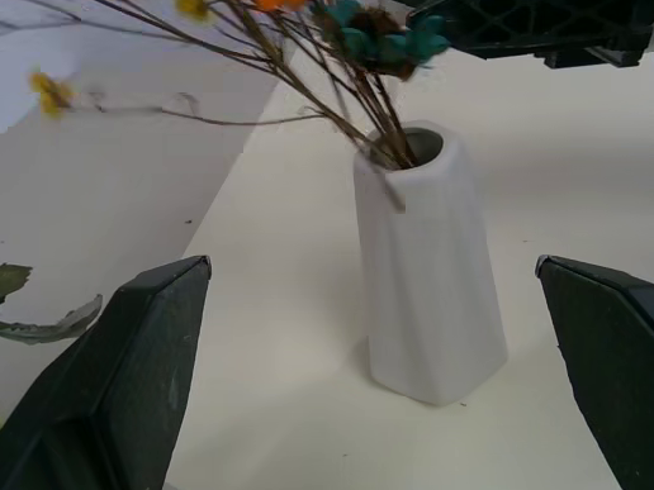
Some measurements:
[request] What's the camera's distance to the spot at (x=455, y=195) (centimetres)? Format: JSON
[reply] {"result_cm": 20.0}
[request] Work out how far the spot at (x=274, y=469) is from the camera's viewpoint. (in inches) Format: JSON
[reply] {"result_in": 10.9}
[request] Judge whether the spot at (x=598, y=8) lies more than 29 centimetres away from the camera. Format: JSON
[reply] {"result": false}
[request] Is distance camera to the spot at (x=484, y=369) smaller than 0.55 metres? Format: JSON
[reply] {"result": true}
